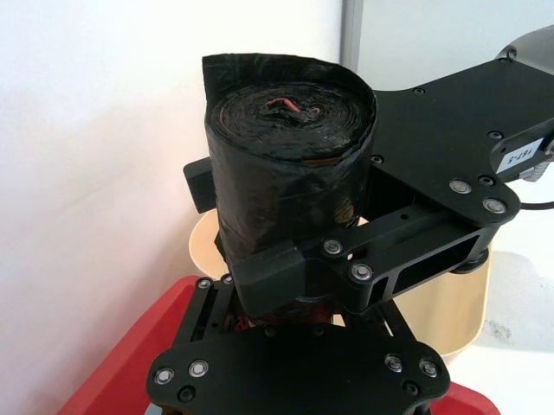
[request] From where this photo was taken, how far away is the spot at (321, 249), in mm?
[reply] 96 millimeters
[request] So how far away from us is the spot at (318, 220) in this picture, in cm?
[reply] 10 centimeters
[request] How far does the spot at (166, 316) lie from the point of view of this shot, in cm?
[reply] 26 centimeters
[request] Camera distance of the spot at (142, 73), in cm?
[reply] 25 centimeters
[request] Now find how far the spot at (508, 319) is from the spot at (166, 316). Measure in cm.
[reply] 31 centimeters
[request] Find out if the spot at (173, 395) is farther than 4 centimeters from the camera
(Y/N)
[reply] Y
